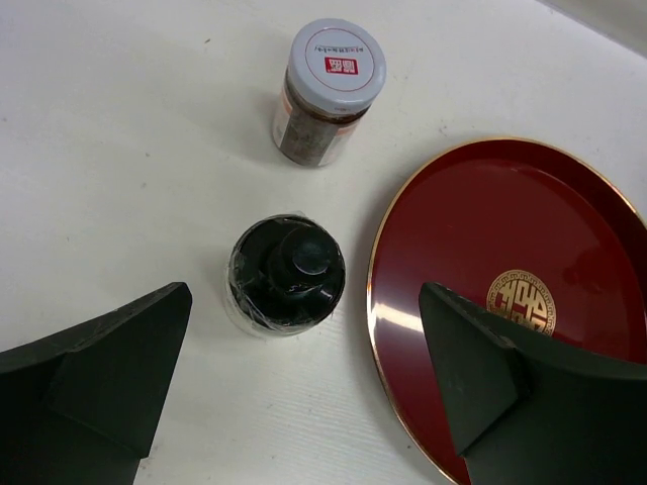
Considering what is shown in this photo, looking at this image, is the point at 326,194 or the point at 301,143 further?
the point at 326,194

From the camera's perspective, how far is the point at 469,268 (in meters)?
0.338

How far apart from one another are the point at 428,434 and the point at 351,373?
7.3 centimetres

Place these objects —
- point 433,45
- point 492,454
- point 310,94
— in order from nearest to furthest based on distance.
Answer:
point 492,454 → point 310,94 → point 433,45

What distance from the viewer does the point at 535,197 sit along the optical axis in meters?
0.370

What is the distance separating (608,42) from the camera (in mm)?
447

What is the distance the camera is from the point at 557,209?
37.3cm

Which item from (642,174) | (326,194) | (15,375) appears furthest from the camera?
(642,174)

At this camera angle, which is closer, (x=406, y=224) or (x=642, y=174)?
(x=406, y=224)

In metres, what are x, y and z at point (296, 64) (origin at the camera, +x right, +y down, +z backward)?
(-0.012, -0.110, -0.234)

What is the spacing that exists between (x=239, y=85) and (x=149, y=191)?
0.117 m

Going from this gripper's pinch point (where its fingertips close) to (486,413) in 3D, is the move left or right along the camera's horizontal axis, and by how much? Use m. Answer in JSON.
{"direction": "right", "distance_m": 0.045}

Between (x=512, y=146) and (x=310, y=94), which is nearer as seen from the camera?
(x=310, y=94)

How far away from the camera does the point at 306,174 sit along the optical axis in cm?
32.4

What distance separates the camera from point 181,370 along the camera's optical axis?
0.271m

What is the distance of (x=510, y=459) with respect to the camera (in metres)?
0.082

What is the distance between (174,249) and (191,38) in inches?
7.09

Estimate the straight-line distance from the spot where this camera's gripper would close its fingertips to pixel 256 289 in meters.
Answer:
0.040

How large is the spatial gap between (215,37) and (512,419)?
354 millimetres

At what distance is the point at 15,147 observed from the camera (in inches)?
10.92

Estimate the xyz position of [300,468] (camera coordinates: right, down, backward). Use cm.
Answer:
(-1.1, 15.5, -27.5)

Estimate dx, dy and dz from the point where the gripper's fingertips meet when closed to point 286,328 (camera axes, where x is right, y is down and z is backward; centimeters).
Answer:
(-0.9, 2.2, -4.0)

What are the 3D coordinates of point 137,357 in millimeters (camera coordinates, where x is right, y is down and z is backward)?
(-50, 30, -109)

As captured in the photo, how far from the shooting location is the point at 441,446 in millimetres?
292

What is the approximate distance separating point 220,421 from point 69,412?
0.687ft

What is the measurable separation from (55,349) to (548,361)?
0.101 meters

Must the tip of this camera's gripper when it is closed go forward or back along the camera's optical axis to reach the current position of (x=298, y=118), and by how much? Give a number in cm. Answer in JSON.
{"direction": "forward", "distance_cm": 11.4}
